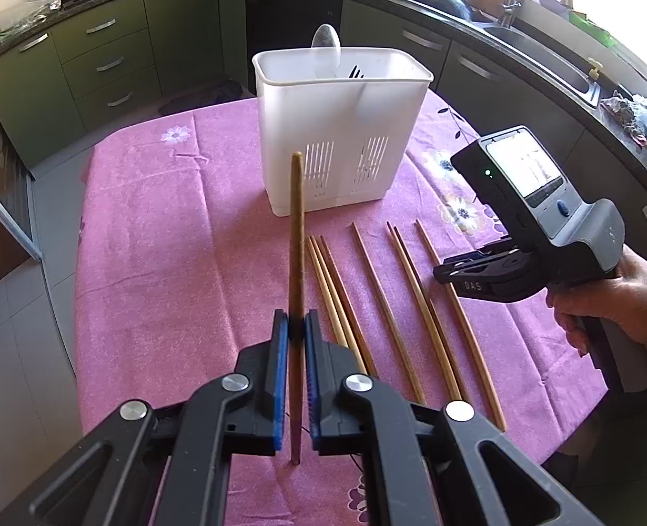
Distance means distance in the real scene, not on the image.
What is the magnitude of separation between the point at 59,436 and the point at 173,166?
1027 mm

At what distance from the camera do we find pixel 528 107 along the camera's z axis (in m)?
0.594

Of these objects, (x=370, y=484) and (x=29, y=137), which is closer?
(x=370, y=484)

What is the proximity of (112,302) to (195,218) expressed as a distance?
0.407ft

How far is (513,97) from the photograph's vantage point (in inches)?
24.13

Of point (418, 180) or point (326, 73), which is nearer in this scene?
point (326, 73)

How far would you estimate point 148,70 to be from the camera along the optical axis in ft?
4.177

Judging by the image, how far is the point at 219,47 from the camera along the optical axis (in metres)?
1.455

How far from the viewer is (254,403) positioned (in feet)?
0.250

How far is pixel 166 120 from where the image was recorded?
0.405 metres

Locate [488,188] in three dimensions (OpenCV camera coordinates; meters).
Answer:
(0.101, -0.043, 0.174)

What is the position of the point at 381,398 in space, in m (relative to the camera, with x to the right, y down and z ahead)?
(0.015, 0.034, 0.076)

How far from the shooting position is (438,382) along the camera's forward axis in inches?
10.22

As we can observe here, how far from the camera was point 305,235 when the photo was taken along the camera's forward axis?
32.3cm

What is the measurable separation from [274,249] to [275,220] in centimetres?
3.6

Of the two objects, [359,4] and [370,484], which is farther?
[359,4]

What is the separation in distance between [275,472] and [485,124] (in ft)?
2.845
